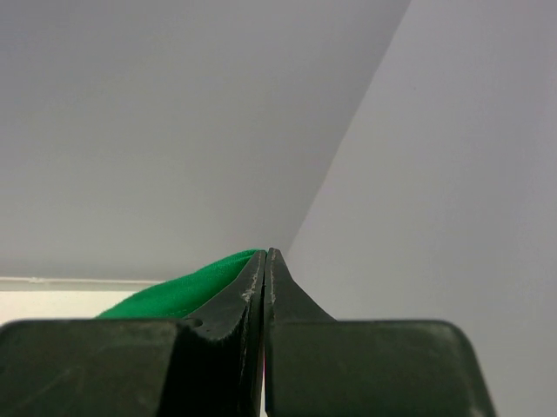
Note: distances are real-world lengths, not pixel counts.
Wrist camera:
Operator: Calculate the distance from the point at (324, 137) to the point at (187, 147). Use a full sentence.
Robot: As the crow flies, the point at (324, 137) to the point at (187, 147) is 0.267 metres.
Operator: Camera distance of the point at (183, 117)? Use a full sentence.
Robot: Measured from the camera, the point at (183, 117) is 0.596 metres away.
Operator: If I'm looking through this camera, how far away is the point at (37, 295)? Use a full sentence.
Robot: The picture puts the point at (37, 295) at a depth of 0.707 metres.
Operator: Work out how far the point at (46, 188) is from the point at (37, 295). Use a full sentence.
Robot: Taking depth into account, the point at (46, 188) and the point at (37, 295) are 0.250 metres apart.
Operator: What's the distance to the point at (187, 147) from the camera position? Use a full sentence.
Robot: The distance between the lens and the point at (187, 147) is 0.634 metres.
